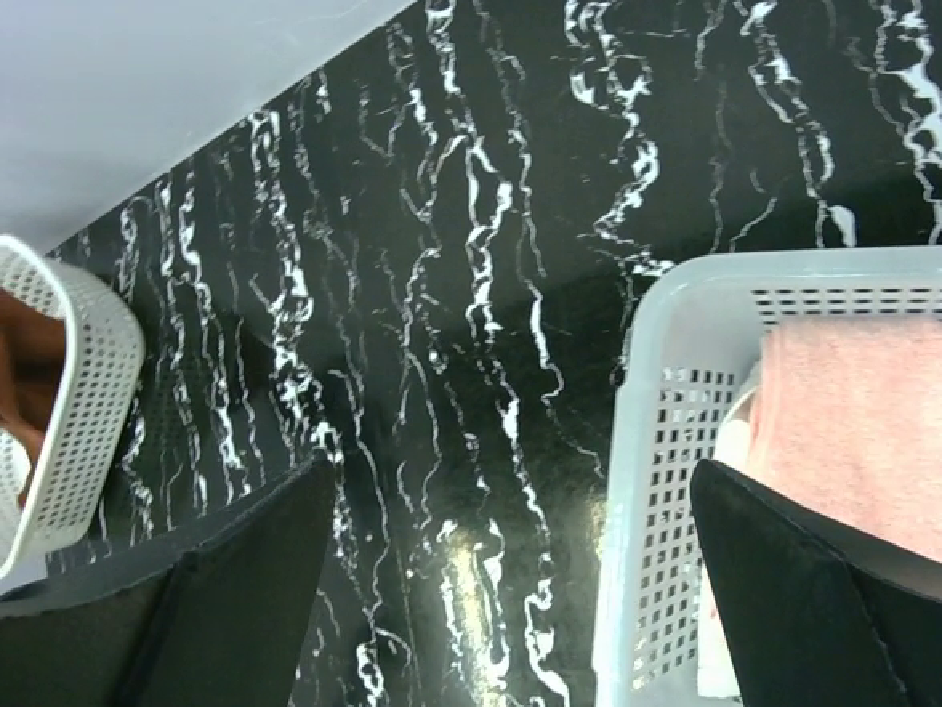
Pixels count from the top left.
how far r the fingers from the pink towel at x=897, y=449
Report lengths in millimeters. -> 228 mm
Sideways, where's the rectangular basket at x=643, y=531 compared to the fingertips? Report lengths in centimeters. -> right by 6.2 cm
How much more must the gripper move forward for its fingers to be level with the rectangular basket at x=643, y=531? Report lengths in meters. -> 0.062 m
